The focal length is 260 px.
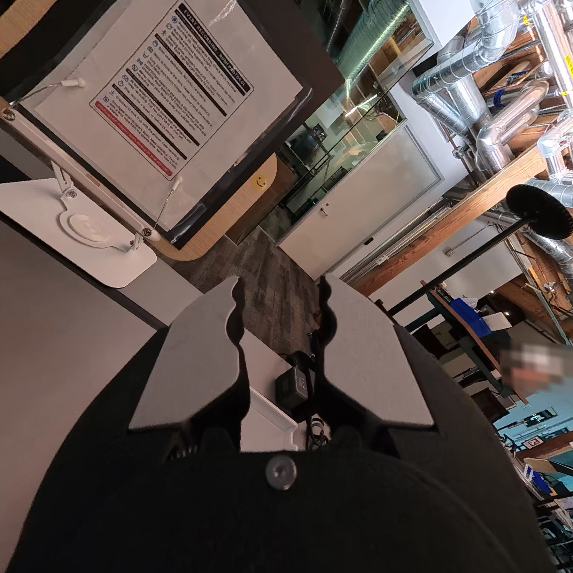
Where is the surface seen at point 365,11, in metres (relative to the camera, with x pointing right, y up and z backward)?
(0.977, 3.402, -3.320)

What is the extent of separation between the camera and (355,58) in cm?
444.8

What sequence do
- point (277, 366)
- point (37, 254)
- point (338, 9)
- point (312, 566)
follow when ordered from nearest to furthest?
point (312, 566)
point (37, 254)
point (277, 366)
point (338, 9)

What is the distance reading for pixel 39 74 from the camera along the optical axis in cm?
31.9

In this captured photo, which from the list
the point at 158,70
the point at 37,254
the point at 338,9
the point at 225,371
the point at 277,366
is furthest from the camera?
the point at 338,9

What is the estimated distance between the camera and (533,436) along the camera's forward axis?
4.634m

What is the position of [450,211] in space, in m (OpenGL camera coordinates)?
(1.689, 0.764, -2.693)

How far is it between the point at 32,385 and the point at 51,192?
1.170 ft

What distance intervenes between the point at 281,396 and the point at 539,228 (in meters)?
1.954

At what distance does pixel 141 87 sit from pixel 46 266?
0.923ft

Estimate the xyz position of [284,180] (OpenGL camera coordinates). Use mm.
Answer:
(-18, 1044, -2598)

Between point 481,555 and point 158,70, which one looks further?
point 158,70

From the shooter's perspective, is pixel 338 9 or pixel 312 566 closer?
pixel 312 566

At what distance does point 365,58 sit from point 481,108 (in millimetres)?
2425

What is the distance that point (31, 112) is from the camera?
321 millimetres

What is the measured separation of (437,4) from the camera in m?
1.961

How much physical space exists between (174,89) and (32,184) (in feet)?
1.008

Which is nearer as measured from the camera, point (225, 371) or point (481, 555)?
point (481, 555)

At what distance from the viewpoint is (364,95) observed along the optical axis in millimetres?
4726

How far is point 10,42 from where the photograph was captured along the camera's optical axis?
0.309 metres

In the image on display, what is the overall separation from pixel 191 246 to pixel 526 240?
518.6 cm

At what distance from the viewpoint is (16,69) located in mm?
313

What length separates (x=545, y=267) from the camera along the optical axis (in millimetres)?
4115
